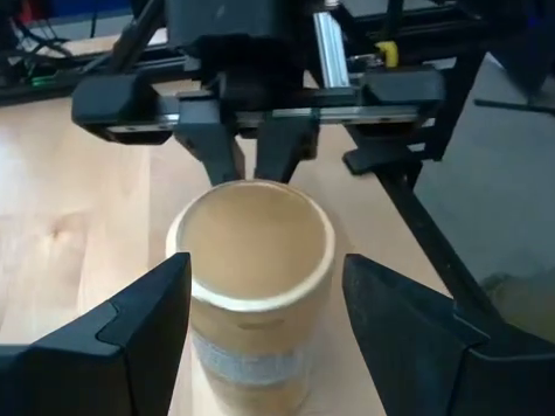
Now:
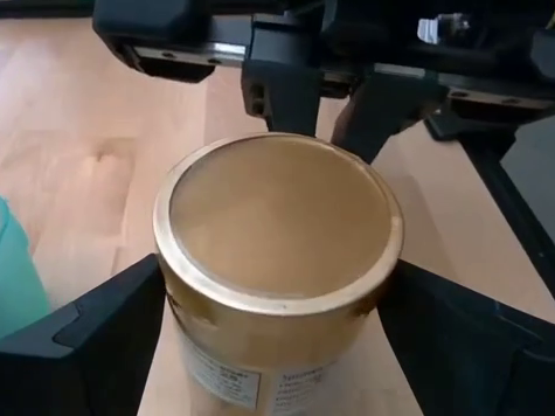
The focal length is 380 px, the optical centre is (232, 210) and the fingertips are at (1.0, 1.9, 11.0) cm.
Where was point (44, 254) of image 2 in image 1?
[9, 331]
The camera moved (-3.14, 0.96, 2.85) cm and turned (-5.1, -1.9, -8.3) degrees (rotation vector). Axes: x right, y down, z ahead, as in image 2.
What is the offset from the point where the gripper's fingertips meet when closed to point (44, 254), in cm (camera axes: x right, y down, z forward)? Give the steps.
Match in image 1: (9, 331)
Lens distortion: small, but the parallax is too slight for a reliable depth
Depth by eye ~ 20.4 cm
Right of the camera = (x - centre x) * depth / focal length = (44 - 232) * 20.4 / 380 = -10.1 cm
Down from the camera = (y - centre y) * depth / focal length = (254 - 210) * 20.4 / 380 = 2.4 cm
From the fingertips = (right, down, depth) - fingertips = (-10.1, 2.4, 20.4) - (1.0, 1.9, 11.0) = (-11.1, 0.5, 9.4) cm
Would the fingertips close on that exact spot? no
